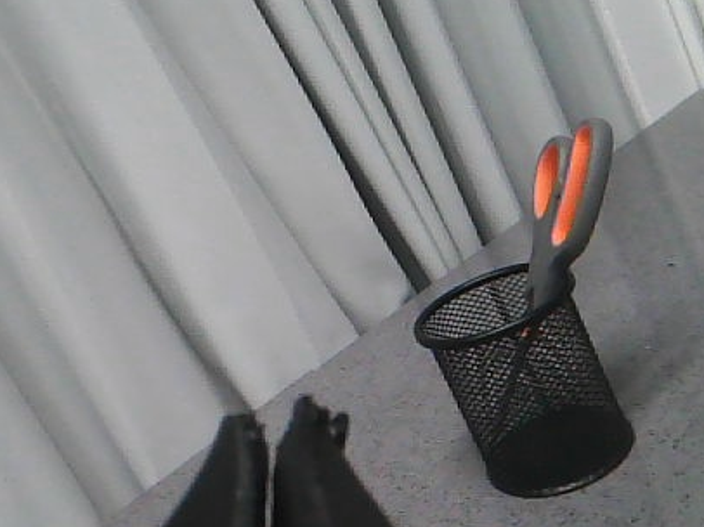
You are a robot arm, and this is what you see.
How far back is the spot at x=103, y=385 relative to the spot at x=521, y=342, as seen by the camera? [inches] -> About 8.7in.
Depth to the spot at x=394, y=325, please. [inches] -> About 31.1in.
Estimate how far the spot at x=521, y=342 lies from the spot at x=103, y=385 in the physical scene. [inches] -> About 14.2in.
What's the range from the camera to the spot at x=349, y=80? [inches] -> About 32.2in.
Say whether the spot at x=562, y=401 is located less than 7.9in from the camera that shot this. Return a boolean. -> False
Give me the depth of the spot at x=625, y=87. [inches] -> About 41.0in.
